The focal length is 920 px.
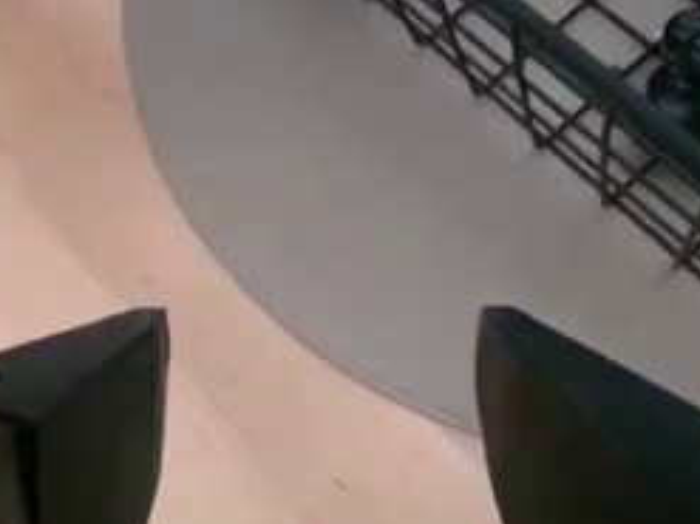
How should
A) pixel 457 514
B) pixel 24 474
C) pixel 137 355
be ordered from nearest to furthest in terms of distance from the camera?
pixel 24 474 → pixel 137 355 → pixel 457 514

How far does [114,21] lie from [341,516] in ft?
0.67

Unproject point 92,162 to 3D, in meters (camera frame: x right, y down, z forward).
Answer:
(-0.096, -0.037, 0.331)

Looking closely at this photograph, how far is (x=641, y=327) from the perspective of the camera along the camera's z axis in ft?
0.98

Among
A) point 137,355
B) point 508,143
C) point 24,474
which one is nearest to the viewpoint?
point 24,474

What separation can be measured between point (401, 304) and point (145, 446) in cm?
21.5

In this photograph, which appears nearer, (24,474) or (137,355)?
(24,474)

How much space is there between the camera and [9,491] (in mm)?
58

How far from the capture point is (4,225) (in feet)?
1.07

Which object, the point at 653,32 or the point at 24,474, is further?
the point at 653,32

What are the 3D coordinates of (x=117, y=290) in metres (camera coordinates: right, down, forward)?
(-0.081, 0.010, 0.315)

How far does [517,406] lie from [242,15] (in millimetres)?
278

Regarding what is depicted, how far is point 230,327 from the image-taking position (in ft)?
1.01

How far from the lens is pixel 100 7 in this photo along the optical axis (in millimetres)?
352

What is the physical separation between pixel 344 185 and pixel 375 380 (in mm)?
68

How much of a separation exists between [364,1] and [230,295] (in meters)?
0.12

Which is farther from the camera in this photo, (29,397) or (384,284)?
(384,284)

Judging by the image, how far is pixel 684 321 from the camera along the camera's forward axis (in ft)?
0.98

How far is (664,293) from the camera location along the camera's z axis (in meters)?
0.30

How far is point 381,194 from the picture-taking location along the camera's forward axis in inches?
12.53

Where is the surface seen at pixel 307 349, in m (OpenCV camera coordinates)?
(-0.015, 0.028, 0.304)

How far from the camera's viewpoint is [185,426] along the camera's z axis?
0.30 metres

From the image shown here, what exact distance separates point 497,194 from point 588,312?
0.05 metres
